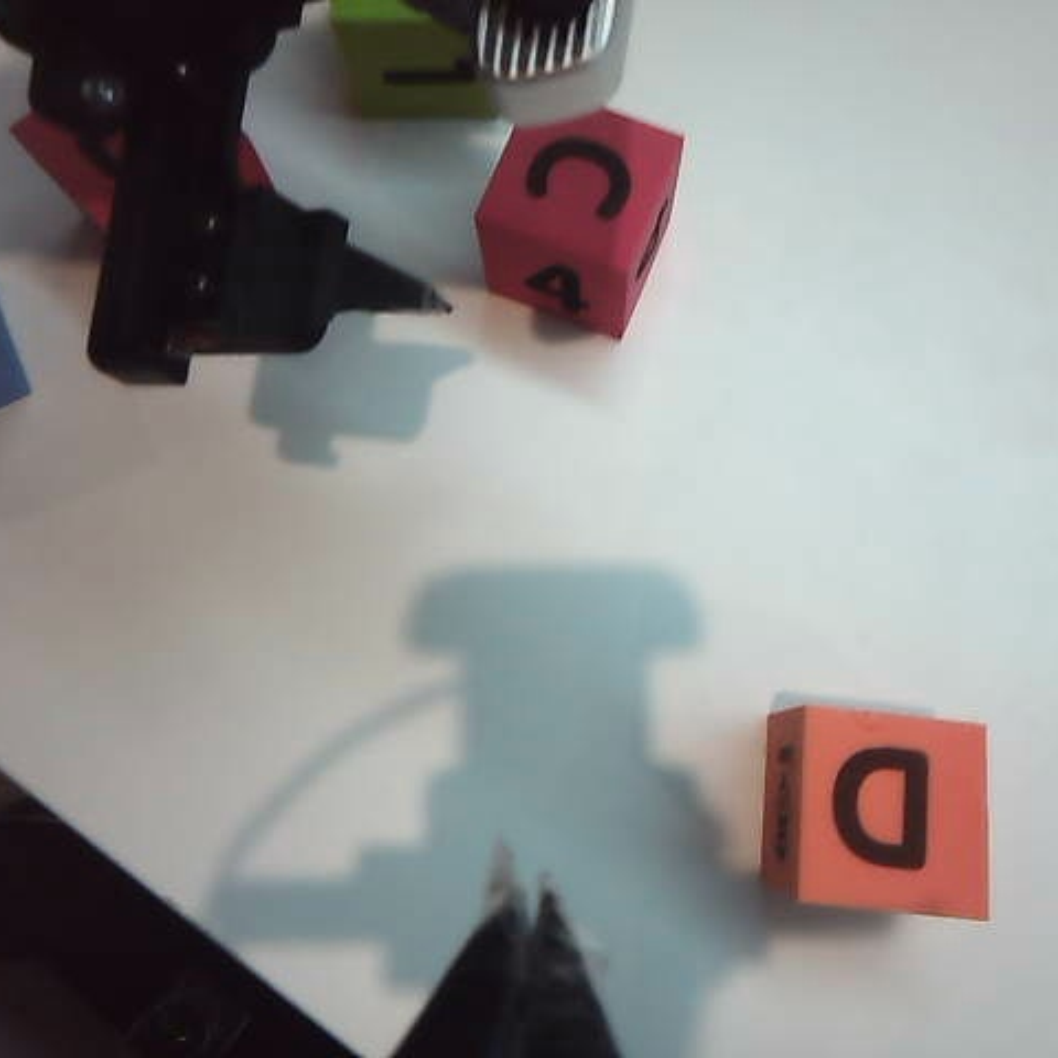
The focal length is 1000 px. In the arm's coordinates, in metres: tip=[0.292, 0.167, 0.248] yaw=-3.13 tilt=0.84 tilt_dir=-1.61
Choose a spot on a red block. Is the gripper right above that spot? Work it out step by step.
Red block: pixel (576, 208)
Spot straight below the gripper: (554, 852)
Error right in the image ~ 0.000 m
Error up in the image ~ 0.187 m
Image right, in the arm's axes = (cos(yaw), sin(yaw)) = (cos(-3.13), sin(-3.13)) = (-1.000, -0.012)
Image up, in the arm's axes = (-sin(yaw), cos(yaw)) = (0.012, -1.000)
Move = error right * image right + error up * image up = 0.000 * (-1.000, -0.012) + 0.187 * (0.012, -1.000) = (0.002, -0.187) m
New position = tip + move = (0.292, 0.167) + (0.002, -0.187) = (0.294, -0.020) m
Distance to move = sqrt(0.002**2 + (-0.187)**2) = 0.187 m
Lined up (within 0.02 m)? 0.187 >= 0.02, so no
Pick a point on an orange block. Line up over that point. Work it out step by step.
Orange block: pixel (876, 794)
Spot straight below the gripper: (554, 852)
Error right in the image ~ 0.085 m
Error up in the image ~ 0.017 m
Image right, in the arm's axes = (cos(yaw), sin(yaw)) = (cos(-3.13), sin(-3.13)) = (-1.000, -0.012)
Image up, in the arm's axes = (-sin(yaw), cos(yaw)) = (0.012, -1.000)
Move = error right * image right + error up * image up = 0.085 * (-1.000, -0.012) + 0.017 * (0.012, -1.000) = (-0.085, -0.018) m
New position = tip + move = (0.292, 0.167) + (-0.085, -0.018) = (0.207, 0.149) m
Distance to move = sqrt((-0.085)**2 + (-0.018)**2) = 0.087 m
Lined up before moving (within 0.02 m)? 0.087 >= 0.02, so no
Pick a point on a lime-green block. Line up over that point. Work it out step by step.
Lime-green block: pixel (411, 65)
Spot straight below the gripper: (554, 852)
Error right in the image ~ -0.057 m
Error up in the image ~ 0.252 m
Image right, in the arm's axes = (cos(yaw), sin(yaw)) = (cos(-3.13), sin(-3.13)) = (-1.000, -0.012)
Image up, in the arm's axes = (-sin(yaw), cos(yaw)) = (0.012, -1.000)
Move = error right * image right + error up * image up = -0.057 * (-1.000, -0.012) + 0.252 * (0.012, -1.000) = (0.060, -0.251) m
New position = tip + move = (0.292, 0.167) + (0.060, -0.251) = (0.352, -0.084) m
Distance to move = sqrt(0.060**2 + (-0.251)**2) = 0.258 m
Lined up before moving (within 0.02 m)? 0.258 >= 0.02, so no
